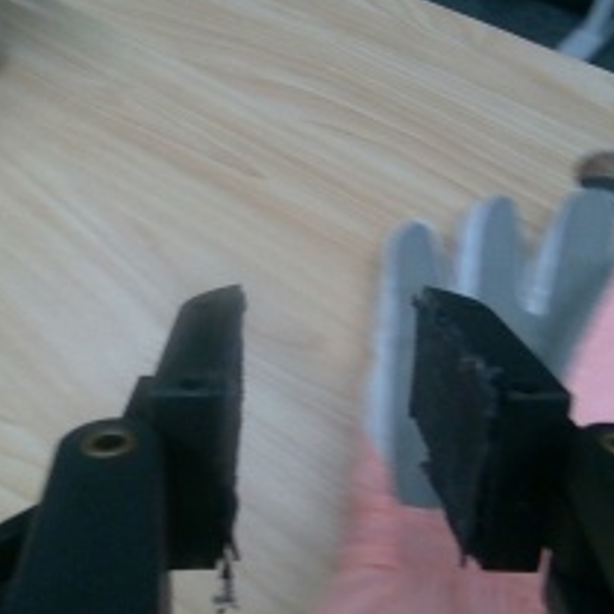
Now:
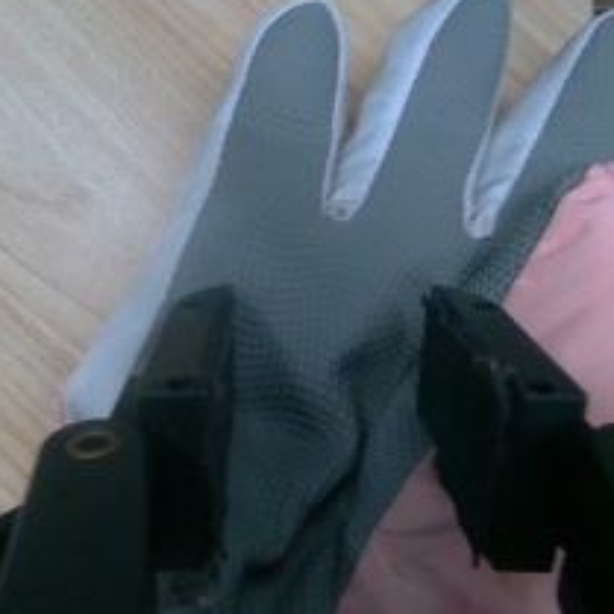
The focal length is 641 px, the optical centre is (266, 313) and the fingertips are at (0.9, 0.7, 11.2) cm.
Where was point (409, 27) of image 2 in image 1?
[462, 221]
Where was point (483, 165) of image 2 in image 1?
[522, 279]
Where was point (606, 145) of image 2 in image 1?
[598, 259]
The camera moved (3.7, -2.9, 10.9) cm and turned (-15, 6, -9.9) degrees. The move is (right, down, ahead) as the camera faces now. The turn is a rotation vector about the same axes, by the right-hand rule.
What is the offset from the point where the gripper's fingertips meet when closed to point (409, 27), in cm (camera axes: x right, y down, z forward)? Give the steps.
Match in image 1: (462, 221)
Lens distortion: small
With the camera's turn undone = (462, 221) rotated by (15, -6, 9.9) degrees = (429, 77)
Shift in y = 77 - 27 = 50 px
Pixels from centre = 77 - 313 = -236 px
Depth = (focal length × move down - pixels from centre × move ahead) / shift = (641 × (-2.9) - (-236) × 10.9) / 50 = (-1858.9 - (-2572.4)) / 50 = 713.5 / 50 = 14.3 cm
Right of the camera = (x - centre x) × depth / focal length = (409 - 266) × 14.3 / 641 = 3.2 cm
Down from the camera = (y - centre y) × depth / focal length = (27 - 313) × 14.3 / 641 = -6.4 cm
From the fingertips = (right, down, depth) - fingertips = (3.2, -6.4, 14.3) - (0.9, 0.7, 11.2) = (2.3, -7.1, 3.1) cm
Between the fingers? no
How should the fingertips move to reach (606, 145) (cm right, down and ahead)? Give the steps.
Match in image 1: (598, 259)
Lens distortion: small
With the camera's turn undone = (598, 259) rotated by (15, -6, 9.9) degrees = (548, 144)
Shift in x = 548 - 606 = -58 px
Pixels from centre = 548 - 266 = 282 px
Depth = (focal length × move right - pixels from centre × move ahead) / shift = (641 × 3.7 - 282 × 10.9) / (-58) = (2371.7 - 3073.8) / (-58) = -702.1 / (-58) = 12.1 cm
Right of the camera = (x - centre x) × depth / focal length = (606 - 266) × 12.1 / 641 = 6.4 cm
Down from the camera = (y - centre y) × depth / focal length = (145 - 313) × 12.1 / 641 = -3.2 cm
From the fingertips = (right, down, depth) - fingertips = (6.4, -3.2, 12.1) - (0.9, 0.7, 11.2) = (5.5, -3.9, 0.9) cm
Between the fingers? no
